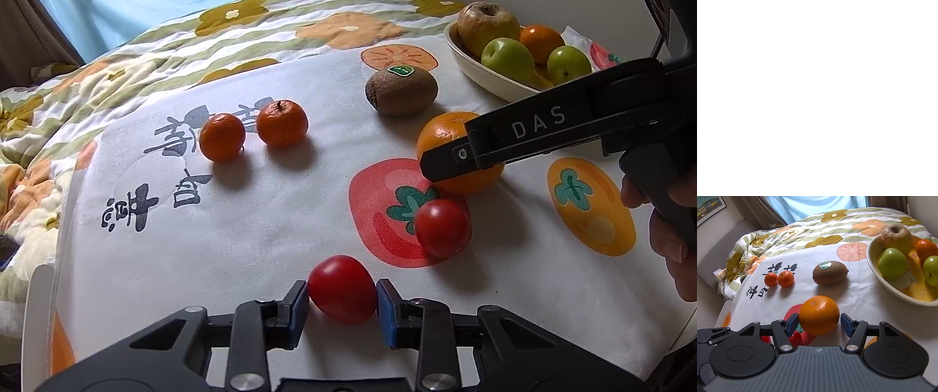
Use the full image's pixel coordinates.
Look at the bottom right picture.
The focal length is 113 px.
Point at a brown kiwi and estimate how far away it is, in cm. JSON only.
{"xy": [829, 272], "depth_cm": 19.1}
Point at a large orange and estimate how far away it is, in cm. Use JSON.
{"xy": [819, 315], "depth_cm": 12.2}
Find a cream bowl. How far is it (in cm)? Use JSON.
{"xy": [872, 262], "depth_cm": 17.1}
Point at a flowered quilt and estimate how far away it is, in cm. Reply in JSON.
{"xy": [802, 232], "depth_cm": 91.0}
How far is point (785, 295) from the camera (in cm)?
24.0
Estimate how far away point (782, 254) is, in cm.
36.8
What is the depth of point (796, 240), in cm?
85.4
